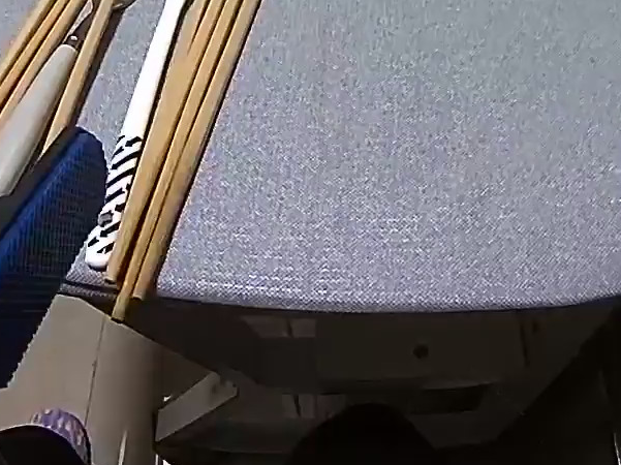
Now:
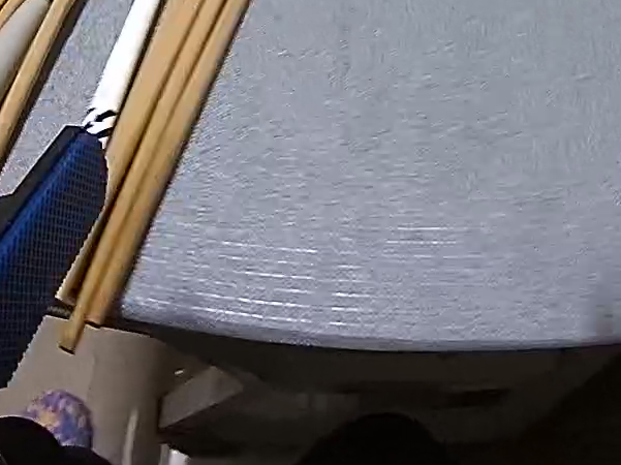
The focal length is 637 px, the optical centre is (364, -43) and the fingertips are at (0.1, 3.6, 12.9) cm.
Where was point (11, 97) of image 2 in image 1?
[53, 130]
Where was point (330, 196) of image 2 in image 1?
[313, 197]
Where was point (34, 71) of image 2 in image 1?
[71, 108]
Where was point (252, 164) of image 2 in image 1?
[252, 175]
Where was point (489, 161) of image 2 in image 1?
[436, 169]
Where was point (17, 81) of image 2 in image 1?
[56, 117]
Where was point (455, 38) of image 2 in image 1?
[411, 72]
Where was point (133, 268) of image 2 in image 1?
[165, 256]
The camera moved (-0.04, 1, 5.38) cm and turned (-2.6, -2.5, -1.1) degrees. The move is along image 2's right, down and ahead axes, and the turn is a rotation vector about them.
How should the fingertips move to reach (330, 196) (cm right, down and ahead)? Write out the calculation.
Match in image 1: (313, 197)
Lens distortion: too large to triangulate
Depth by eye: about 16.7 cm
Right of the camera: about -1.0 cm
Down from the camera: about 6.6 cm
Offset = (right, down, depth) - fingertips = (-1.0, 6.6, 16.7) - (0.1, 3.6, 12.9) = (-1.1, 3.0, 3.8) cm
Is that point where the fingertips would close? no
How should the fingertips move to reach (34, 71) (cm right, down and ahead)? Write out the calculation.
Match in image 1: (71, 108)
Lens distortion: noticeable, but triangulation still works here
Corrected for the turn = (71, 108) rotated by (2.6, 2.5, 1.1) degrees = (104, 70)
Shift in x = 104 - 34 = 70 px
Pixels from centre = 104 - 364 = -260 px
Depth = (focal length * move right - pixels from centre * move ahead) / shift = (637 * (-0.04) - (-260) * 5.38) / 70 = (-25.48 - (-1398.8)) / 70 = 1373.32 / 70 = 19.6 cm
Right of the camera: about -11.4 cm
Down from the camera: about 4.0 cm
Offset = (right, down, depth) - fingertips = (-11.4, 4.0, 19.6) - (0.1, 3.6, 12.9) = (-11.5, 0.4, 6.7) cm
Is that point where the fingertips would close? no
